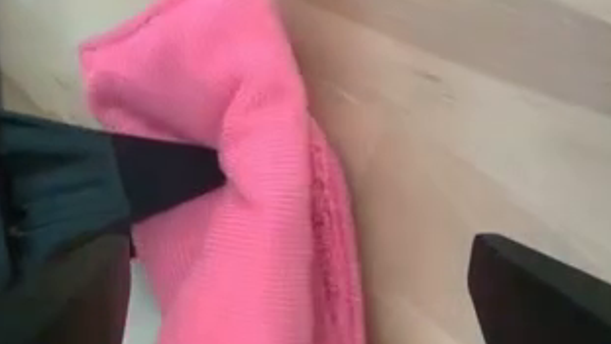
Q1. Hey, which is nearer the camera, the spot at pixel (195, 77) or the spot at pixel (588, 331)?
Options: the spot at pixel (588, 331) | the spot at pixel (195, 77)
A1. the spot at pixel (588, 331)

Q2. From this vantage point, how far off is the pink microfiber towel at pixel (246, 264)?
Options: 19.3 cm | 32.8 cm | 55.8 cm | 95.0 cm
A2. 19.3 cm

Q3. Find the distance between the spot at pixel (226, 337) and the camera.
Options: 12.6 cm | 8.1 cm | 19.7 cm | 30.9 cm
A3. 19.7 cm

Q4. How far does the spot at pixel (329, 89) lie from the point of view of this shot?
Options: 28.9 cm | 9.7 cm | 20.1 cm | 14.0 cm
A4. 20.1 cm

